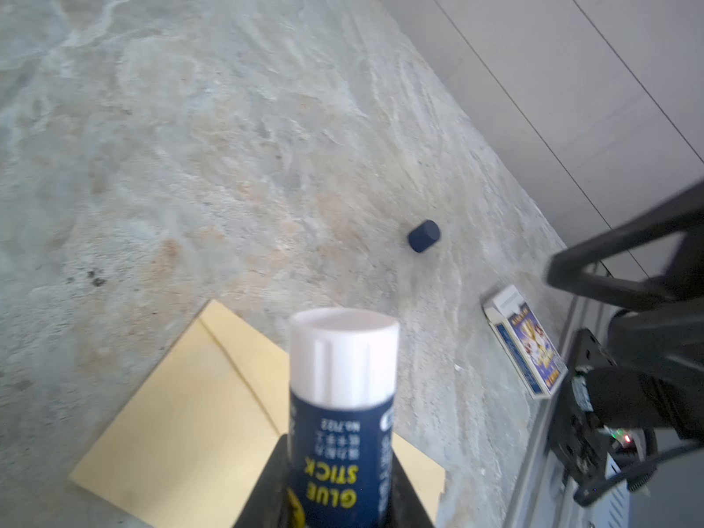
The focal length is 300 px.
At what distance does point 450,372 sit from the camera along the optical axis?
0.288 metres

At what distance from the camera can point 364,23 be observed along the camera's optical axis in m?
0.500

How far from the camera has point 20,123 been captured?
17.9cm

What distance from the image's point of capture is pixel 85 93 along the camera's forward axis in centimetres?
21.1

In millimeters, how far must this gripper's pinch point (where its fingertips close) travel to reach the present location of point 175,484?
117

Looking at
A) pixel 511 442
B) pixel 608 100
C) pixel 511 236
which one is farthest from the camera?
pixel 608 100

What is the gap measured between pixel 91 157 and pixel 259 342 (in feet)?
0.553

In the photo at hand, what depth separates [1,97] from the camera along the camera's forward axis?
18.0 centimetres

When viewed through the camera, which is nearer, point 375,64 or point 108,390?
point 108,390

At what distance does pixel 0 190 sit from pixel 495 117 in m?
0.687

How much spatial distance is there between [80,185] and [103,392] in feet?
0.419

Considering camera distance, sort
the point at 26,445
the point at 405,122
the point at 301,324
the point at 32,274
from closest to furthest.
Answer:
1. the point at 301,324
2. the point at 26,445
3. the point at 32,274
4. the point at 405,122

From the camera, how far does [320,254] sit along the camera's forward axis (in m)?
0.263

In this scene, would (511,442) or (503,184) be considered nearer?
(511,442)

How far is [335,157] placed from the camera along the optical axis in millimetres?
328

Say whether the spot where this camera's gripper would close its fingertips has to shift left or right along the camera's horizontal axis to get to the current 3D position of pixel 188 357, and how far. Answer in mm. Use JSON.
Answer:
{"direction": "left", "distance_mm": 93}

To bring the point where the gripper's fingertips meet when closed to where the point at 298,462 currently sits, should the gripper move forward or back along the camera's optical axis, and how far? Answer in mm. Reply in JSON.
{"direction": "back", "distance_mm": 29}

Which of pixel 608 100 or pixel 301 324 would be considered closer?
pixel 301 324

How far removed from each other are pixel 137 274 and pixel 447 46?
0.657 meters

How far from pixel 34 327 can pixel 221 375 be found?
100 mm

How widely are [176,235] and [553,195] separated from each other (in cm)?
64.7

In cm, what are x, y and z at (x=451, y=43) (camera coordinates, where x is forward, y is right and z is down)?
(59.7, 18.2, -38.6)

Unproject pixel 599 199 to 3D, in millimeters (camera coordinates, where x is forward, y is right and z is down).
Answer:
(564, 428, -103)

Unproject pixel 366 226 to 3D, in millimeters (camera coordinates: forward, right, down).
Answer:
(310, 13, -35)

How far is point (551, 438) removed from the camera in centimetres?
31.6

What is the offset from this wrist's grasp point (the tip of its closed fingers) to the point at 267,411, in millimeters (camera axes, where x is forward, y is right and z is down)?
(94, -47, 34)

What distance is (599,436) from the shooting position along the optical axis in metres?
0.343
